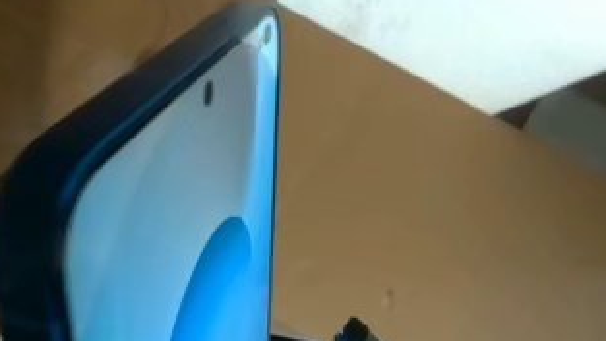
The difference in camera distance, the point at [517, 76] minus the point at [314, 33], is -210mm.
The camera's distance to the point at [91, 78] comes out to 457mm.
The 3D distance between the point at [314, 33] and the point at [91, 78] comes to 546mm.
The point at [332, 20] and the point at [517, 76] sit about 275mm from each other.
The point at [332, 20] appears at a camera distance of 904mm.
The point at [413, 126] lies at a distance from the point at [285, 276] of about 284mm.
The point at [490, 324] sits 920mm from the camera.
